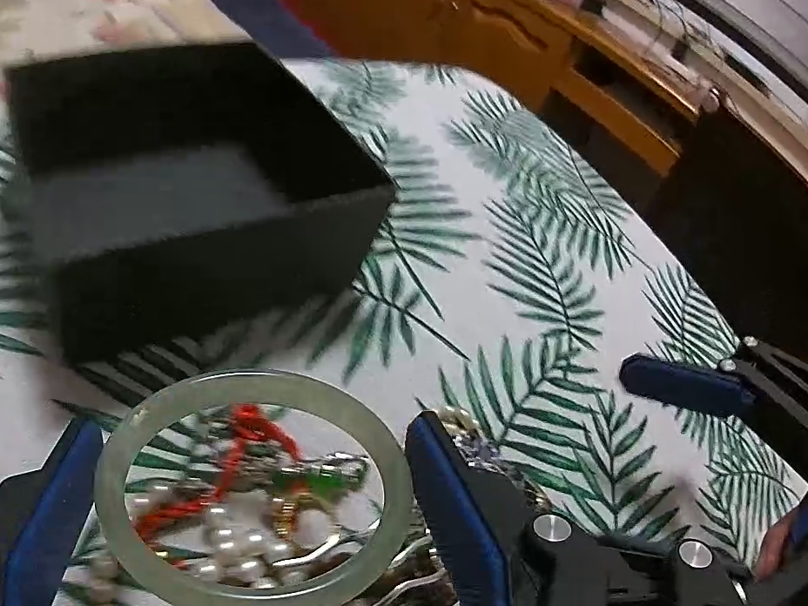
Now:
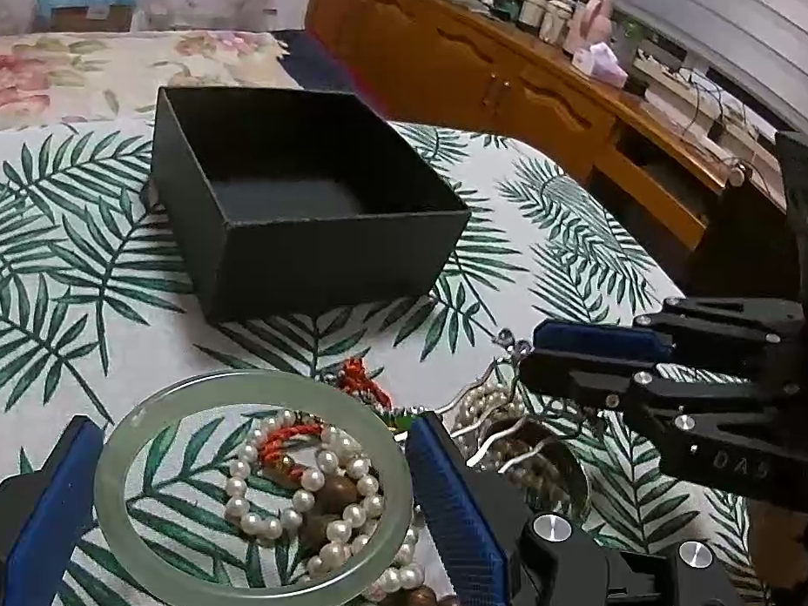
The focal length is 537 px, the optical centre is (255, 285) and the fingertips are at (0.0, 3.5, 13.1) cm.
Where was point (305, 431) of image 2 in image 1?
[184, 509]
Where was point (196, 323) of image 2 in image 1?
[53, 367]
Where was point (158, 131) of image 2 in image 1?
[12, 121]
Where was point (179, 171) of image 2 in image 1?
[21, 180]
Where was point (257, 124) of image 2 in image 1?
[136, 94]
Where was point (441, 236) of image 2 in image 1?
[357, 223]
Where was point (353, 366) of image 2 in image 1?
[245, 411]
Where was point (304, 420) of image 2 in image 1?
[187, 492]
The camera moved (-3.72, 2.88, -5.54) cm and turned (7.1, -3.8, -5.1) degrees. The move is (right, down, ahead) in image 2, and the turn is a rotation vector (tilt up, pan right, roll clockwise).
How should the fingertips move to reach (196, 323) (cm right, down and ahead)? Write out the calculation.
Same point in image 1: (53, 367)
Lens distortion: too large to triangulate
Estimated depth ≈ 23.6 cm
Right of the camera = (x - centre x) * depth / focal length = (196 - 255) * 23.6 / 537 = -2.6 cm
Down from the camera = (y - centre y) * depth / focal length = (323 - 285) * 23.6 / 537 = 1.7 cm
Offset = (right, down, depth) - fingertips = (-2.6, 1.7, 23.6) - (0.0, 3.5, 13.1) = (-2.6, -1.8, 10.5) cm
Would the fingertips close on that exact spot? no
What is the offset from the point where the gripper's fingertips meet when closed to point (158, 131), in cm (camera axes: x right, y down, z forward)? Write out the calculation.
Same point in image 1: (12, 121)
Lens distortion: too large to triangulate
Estimated depth ≈ 28.8 cm
Right of the camera ≈ -5.5 cm
Down from the camera ≈ -8.6 cm
Offset = (right, down, depth) - fingertips = (-5.5, -8.6, 28.8) - (0.0, 3.5, 13.1) = (-5.5, -12.1, 15.7) cm
Would the fingertips close on that exact spot? no
